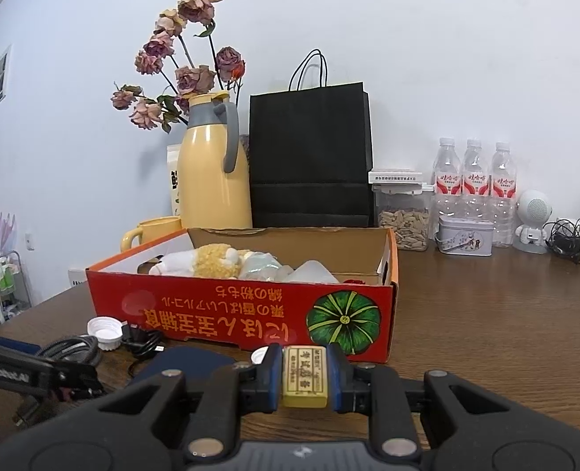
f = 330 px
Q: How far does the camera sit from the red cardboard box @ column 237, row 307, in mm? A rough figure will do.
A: about 270 mm
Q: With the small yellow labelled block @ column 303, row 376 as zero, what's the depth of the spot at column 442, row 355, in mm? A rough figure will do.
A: about 149 mm
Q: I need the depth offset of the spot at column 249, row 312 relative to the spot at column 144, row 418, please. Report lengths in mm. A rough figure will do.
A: about 209 mm
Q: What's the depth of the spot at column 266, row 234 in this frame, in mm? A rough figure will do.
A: about 493 mm
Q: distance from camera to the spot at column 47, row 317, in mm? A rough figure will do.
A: about 368 mm
